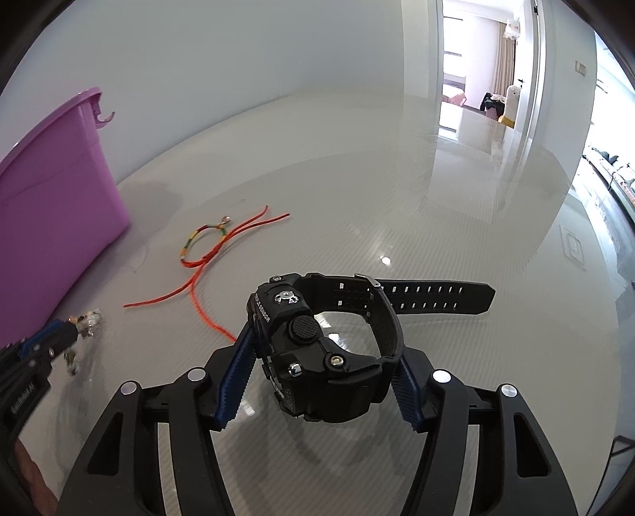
[request] How much depth separates point (294, 303) from point (508, 260) in millimeters? Use a full sentence.
[reply] From the camera, point (508, 260) is more distant than point (294, 303) by 57mm.
[request] What's the additional depth of point (470, 191) compared with the watch at (318, 349) in millimeters? Use a full sentence.
[reply] The depth of point (470, 191) exceeds that of the watch at (318, 349) by 136mm.
[request] I'd like the distance from the camera to point (252, 451). Give it in millimeters. Use a full sentence.
[reply] The distance from the camera to point (252, 451) is 93mm.
[request] What's the depth to point (466, 181) in millimeters? Use a full sentence.
[reply] Measured from the camera, point (466, 181) is 229mm away.
[request] Please tell me the depth of point (396, 243) as seen from the camera. Give it in millimeters. Use a full sentence.
[reply] From the viewpoint of this photo, point (396, 243) is 174mm away.
[request] How distant is point (252, 451) from the watch at (318, 349) in millimeters? Use a full sentence.
[reply] Between the watch at (318, 349) and point (252, 451), the distance is 71mm.
[request] So how far away from us is point (515, 198) in this picture in millimeters? Use a full sentence.
[reply] The depth at point (515, 198) is 208mm.
[request] how far is it point (294, 303) to point (508, 260)
Give it in millimeters. Use a full sentence.
[reply] A straight line from point (294, 303) to point (508, 260) would be 174mm long.
